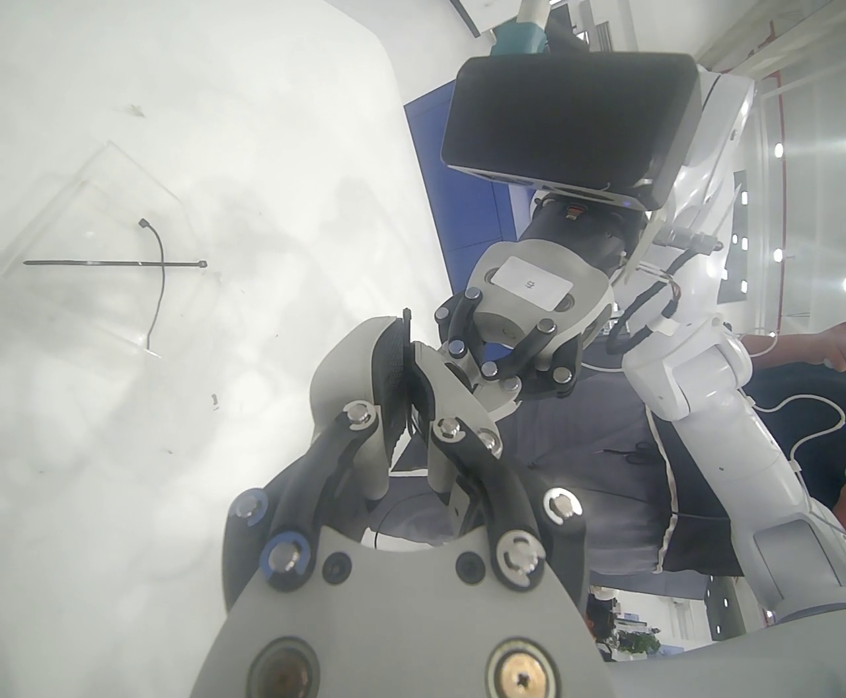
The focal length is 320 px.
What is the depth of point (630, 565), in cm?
64.3
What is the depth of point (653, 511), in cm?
58.4
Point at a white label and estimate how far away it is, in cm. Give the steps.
Pixel: (530, 282)
Endpoints: (500, 267), (562, 298)
Size in the image = sqrt((562 - 500)**2 + (298 - 267)**2) = 69 px
Actual size ~ 3.8 cm
Depth = focal length * actual size / size in the image = 320 * 3.8 / 69 = 17.6 cm
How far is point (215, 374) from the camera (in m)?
0.237
